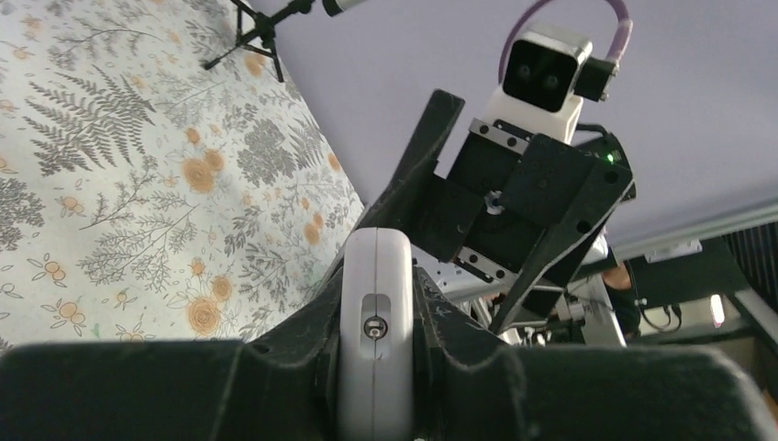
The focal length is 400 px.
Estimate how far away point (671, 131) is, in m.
0.717
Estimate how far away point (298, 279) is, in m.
0.591
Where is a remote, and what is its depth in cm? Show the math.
Pixel: (374, 358)
Edge pixels: (340, 334), (412, 334)
Apparent size = 412 - 340 = 72 px
Real size ≈ 1.5 cm
Depth = focal length · real size / apparent size = 400 · 1.5 / 72 = 8.3 cm
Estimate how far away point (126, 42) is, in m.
0.451
